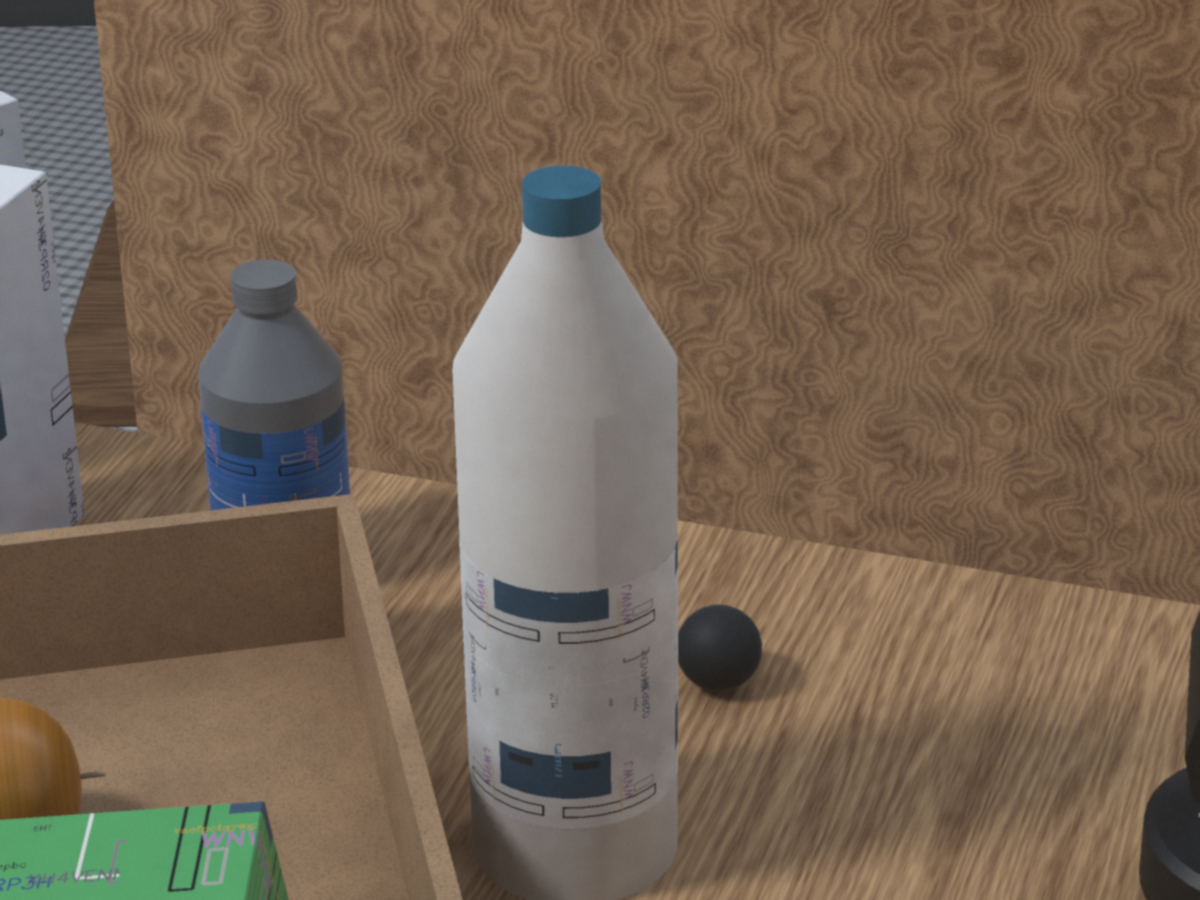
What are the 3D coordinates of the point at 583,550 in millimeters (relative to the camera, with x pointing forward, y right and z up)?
(1199, -6, -39)

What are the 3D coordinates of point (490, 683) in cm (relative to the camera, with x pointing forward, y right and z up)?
(124.6, -4.4, -9.4)

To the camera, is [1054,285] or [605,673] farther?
[1054,285]

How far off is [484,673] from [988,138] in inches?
22.13

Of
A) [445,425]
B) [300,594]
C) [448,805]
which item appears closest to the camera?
[448,805]

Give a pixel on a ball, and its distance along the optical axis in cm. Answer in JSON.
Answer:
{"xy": [719, 647], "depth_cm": 139.5}

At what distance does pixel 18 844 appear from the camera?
116.1cm

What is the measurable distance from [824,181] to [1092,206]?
15.0 cm

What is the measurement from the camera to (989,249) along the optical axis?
1.707 metres

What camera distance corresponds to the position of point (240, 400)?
1.428 meters

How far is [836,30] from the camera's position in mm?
1672

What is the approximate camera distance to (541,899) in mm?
1287

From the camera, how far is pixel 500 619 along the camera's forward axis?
122.5 cm

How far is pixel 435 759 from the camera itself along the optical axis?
137.6cm

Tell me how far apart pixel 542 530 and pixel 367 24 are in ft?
2.105

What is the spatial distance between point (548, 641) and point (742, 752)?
0.618 ft

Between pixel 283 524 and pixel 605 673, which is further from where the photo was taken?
pixel 283 524

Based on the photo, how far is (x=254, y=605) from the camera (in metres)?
1.438
